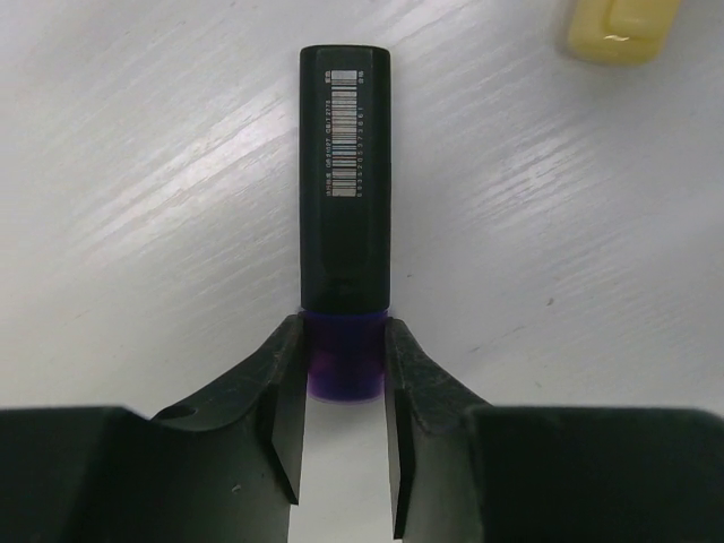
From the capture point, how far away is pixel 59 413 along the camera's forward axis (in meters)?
0.034

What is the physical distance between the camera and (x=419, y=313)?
0.490 feet

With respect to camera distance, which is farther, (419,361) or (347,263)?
(347,263)

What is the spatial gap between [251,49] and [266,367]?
0.289 feet

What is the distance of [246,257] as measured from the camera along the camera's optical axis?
0.144m

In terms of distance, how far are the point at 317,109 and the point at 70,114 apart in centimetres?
7.6

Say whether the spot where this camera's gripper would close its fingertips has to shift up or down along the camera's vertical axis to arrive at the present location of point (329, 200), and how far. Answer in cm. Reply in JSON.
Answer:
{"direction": "up", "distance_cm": 3.7}

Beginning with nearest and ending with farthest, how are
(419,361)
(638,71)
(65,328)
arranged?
(419,361)
(638,71)
(65,328)

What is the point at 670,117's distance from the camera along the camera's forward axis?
0.127 meters

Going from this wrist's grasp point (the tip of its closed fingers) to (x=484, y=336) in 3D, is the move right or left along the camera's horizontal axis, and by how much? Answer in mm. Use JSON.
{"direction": "right", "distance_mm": 47}

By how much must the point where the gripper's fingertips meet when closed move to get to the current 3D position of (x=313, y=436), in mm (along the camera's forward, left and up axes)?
(18, 14, -44)

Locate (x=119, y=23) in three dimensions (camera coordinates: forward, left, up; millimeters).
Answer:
(122, 68, 71)

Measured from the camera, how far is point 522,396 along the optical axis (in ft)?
0.523

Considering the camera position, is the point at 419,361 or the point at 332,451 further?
the point at 332,451

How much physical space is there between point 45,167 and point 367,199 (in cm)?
10.1

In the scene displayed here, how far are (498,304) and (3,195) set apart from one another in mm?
163

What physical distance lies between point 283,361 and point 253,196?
5.9 centimetres

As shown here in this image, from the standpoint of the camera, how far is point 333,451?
0.557 ft

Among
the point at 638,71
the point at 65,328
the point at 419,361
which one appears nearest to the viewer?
the point at 419,361

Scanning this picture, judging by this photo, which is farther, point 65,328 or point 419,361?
point 65,328

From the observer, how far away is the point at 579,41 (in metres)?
0.116

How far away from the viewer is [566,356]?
154 mm

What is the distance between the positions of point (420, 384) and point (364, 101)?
0.073m

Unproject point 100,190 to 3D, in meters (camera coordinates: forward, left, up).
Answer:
(0.138, 0.083, 0.027)

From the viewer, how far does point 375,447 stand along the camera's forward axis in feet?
0.553

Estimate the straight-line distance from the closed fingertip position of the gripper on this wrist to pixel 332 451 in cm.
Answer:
5.5

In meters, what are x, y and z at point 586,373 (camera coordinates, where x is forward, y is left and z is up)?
(0.156, -0.078, -0.034)
